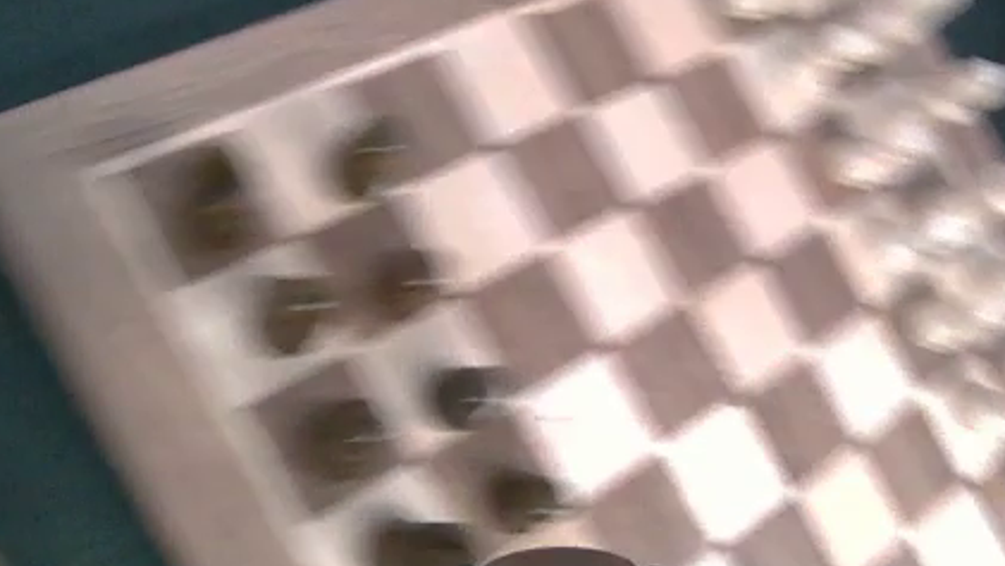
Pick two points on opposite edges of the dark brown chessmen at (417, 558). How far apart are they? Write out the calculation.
Physical size ≈ 2.3 cm
Edges: (372, 556), (470, 562)
Size in the image = √((470 - 372)² + (562 - 556)²) = 98 px
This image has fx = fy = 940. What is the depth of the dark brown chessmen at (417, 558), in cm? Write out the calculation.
Distance = focal length · physical size / size in the image = 940 · 2.3 / 98 = 22.1 cm
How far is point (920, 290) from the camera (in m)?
0.295
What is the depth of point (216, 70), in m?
0.225
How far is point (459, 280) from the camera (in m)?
0.237
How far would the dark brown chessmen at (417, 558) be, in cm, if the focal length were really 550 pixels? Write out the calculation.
Distance = focal length · physical size / size in the image = 550 · 2.3 / 98 = 12.9 cm
